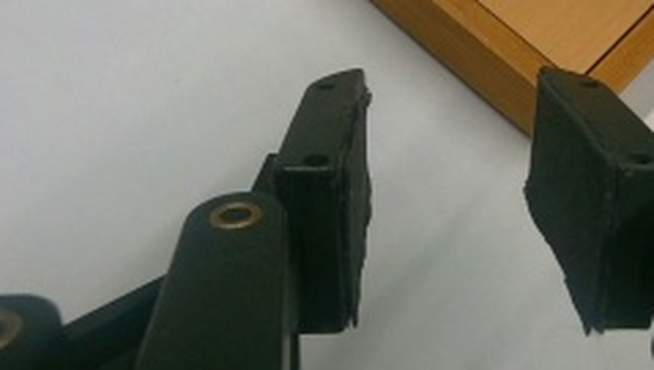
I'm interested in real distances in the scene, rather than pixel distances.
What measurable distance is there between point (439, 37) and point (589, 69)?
0.133 feet

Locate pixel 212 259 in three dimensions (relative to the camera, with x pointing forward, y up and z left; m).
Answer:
(0.072, -0.008, 0.013)

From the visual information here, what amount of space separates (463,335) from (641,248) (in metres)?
0.067

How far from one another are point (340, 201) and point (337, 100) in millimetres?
23

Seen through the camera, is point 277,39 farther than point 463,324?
Yes

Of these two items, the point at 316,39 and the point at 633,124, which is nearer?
the point at 633,124

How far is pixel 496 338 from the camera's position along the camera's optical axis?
0.137 meters

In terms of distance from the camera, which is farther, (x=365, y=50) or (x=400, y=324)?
(x=365, y=50)

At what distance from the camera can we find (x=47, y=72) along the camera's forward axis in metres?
0.161

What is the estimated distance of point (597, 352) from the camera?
13.6 cm

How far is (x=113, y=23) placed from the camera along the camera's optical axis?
0.167 meters

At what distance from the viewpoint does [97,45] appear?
164mm

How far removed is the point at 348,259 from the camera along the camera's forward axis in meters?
0.085

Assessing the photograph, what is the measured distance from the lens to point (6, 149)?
0.152 meters

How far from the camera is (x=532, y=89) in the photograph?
14.2cm

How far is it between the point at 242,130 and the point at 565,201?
90mm

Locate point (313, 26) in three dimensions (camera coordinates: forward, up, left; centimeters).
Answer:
(16.9, 4.5, 0.3)

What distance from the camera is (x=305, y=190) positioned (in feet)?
0.266

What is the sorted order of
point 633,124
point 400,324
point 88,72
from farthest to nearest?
point 88,72, point 400,324, point 633,124

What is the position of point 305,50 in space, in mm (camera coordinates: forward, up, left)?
(166, 37, 6)

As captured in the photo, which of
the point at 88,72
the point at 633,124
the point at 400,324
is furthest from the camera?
the point at 88,72
